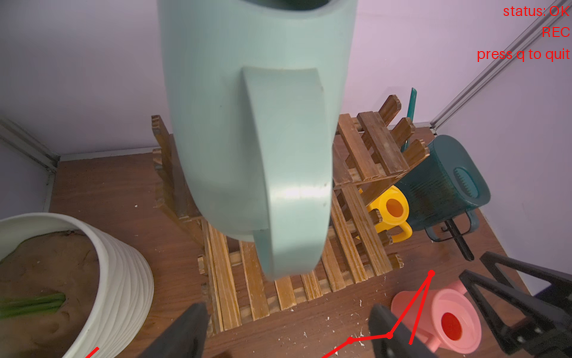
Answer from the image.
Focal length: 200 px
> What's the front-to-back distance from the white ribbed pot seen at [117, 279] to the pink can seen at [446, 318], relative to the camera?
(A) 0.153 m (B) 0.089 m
B
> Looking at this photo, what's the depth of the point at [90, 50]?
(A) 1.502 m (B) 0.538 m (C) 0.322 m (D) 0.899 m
C
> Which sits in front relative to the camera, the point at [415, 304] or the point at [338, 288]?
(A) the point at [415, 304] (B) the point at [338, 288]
B
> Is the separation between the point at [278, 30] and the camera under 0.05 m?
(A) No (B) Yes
A
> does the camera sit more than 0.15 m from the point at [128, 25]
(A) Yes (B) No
A
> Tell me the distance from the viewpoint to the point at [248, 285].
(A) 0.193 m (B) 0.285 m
B
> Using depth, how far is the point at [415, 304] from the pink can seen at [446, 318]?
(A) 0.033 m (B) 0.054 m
B
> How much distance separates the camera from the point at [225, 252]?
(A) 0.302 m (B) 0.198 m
A
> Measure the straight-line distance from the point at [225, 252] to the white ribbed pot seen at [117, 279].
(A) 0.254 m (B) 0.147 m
B
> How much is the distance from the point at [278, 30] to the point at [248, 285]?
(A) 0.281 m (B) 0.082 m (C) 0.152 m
A
